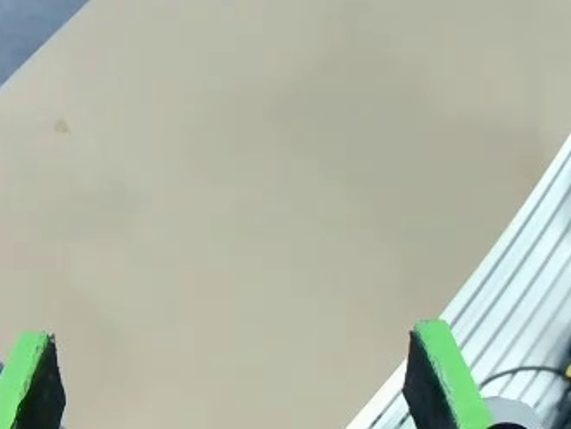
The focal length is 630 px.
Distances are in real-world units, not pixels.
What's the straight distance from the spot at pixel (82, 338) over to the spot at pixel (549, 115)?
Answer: About 648 mm.
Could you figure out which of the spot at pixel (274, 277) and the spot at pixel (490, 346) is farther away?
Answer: The spot at pixel (490, 346).
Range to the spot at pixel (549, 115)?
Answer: About 773 mm.
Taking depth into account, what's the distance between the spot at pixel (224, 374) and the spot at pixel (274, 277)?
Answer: About 124 mm.
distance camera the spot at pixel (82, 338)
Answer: About 693 mm.
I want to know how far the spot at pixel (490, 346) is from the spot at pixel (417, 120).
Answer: About 343 mm.
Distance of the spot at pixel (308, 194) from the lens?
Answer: About 737 mm.
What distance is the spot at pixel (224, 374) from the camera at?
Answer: About 694 mm.
